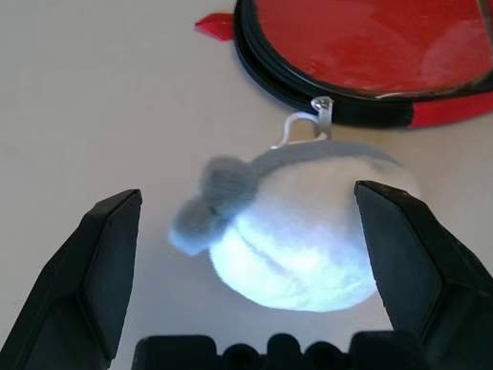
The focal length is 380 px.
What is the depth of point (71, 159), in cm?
22.8
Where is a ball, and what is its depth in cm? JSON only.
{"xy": [308, 243], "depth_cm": 12.3}
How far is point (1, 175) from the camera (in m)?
0.22
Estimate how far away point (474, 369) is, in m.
0.07
